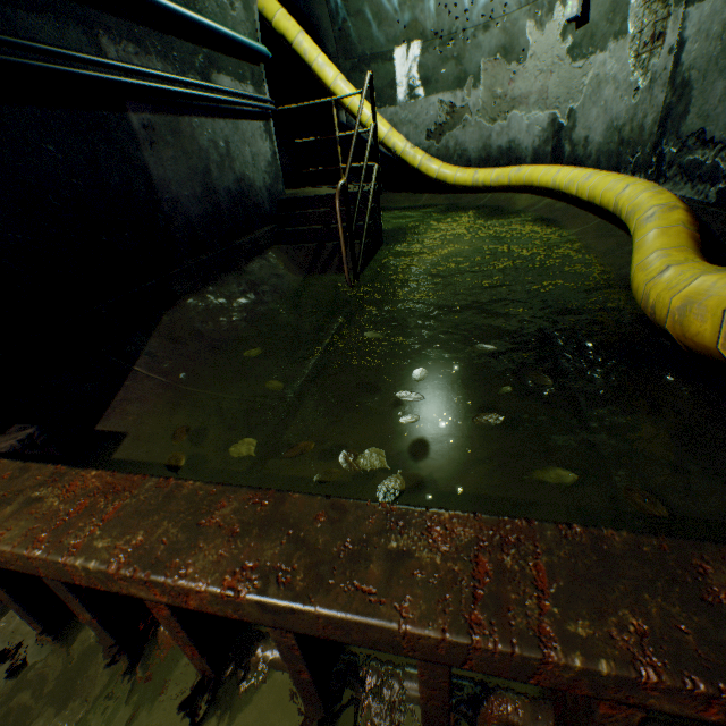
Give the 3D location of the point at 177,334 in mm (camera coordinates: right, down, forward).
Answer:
(-1431, -223, 2801)

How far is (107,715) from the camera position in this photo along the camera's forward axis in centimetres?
110

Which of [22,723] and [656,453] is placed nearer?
[22,723]

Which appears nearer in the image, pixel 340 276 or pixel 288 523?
pixel 288 523

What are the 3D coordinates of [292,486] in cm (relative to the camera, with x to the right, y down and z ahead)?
(-36, 62, 184)

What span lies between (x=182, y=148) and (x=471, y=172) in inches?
248

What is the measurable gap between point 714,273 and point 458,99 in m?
7.81

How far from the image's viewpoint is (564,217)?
536cm

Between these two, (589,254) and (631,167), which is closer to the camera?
(589,254)

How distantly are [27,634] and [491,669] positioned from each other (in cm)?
153

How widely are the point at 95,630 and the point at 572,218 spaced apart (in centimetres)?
623

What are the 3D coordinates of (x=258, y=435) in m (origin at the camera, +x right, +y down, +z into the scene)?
(-0.58, 0.40, 2.02)

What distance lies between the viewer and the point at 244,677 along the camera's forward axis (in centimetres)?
109

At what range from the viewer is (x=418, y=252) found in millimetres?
5637

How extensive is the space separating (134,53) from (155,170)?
2.66 feet

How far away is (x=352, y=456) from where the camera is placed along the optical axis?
5.30 ft

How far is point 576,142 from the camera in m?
5.84

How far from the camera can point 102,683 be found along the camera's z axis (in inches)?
43.1

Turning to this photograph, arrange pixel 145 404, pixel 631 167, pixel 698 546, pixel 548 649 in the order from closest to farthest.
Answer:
pixel 548 649 < pixel 698 546 < pixel 145 404 < pixel 631 167

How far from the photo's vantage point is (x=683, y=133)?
3.55m

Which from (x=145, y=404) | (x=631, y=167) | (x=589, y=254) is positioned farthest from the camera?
(x=631, y=167)

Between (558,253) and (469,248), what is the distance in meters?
1.50

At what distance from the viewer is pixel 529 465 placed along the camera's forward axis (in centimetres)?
179
